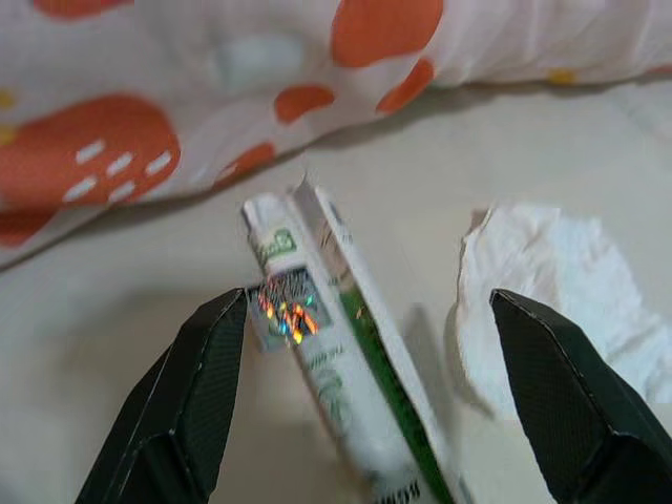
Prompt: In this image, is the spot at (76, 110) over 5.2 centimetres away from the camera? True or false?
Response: True.

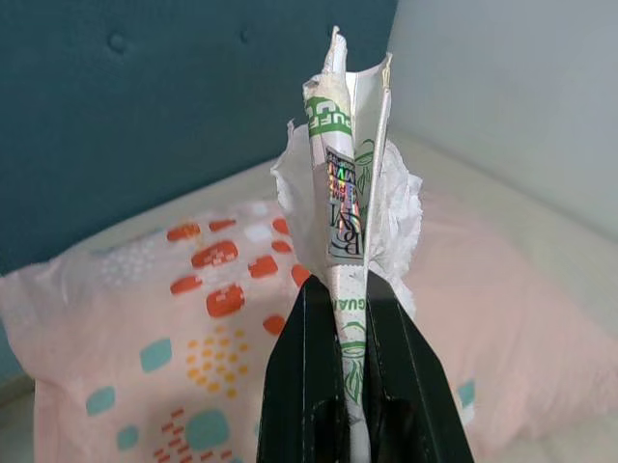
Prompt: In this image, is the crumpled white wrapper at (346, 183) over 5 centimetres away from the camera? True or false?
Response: True.

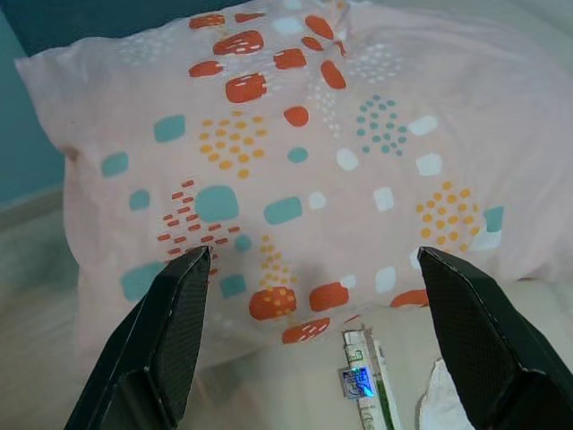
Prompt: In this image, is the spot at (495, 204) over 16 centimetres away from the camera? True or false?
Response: True.

